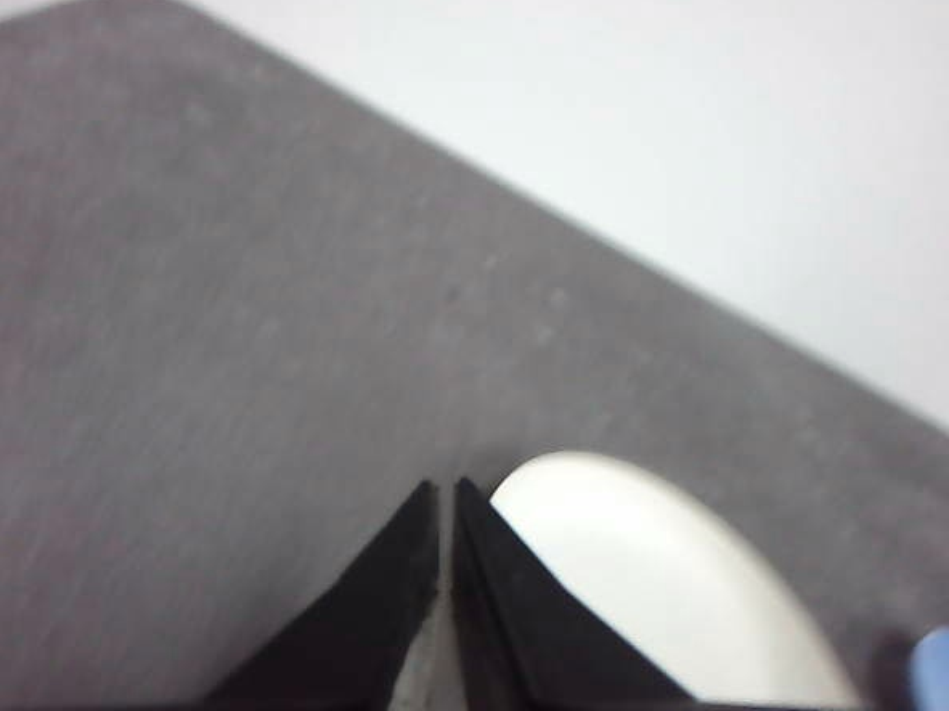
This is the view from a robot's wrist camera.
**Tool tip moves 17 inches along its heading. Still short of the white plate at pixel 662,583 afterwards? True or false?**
false

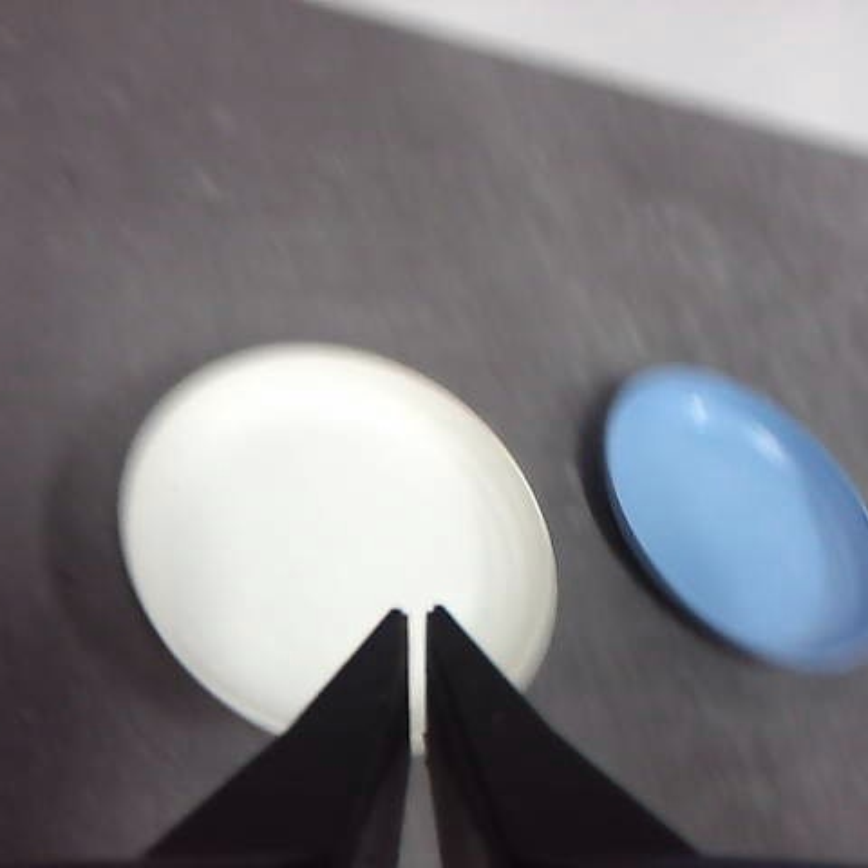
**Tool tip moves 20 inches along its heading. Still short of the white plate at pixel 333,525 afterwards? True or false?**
false

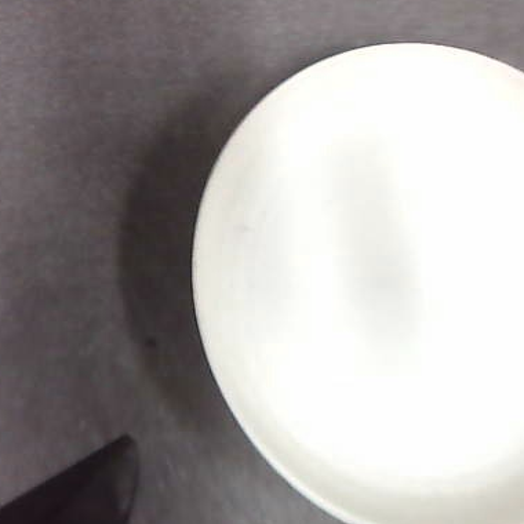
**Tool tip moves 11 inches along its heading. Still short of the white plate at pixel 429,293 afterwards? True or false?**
false

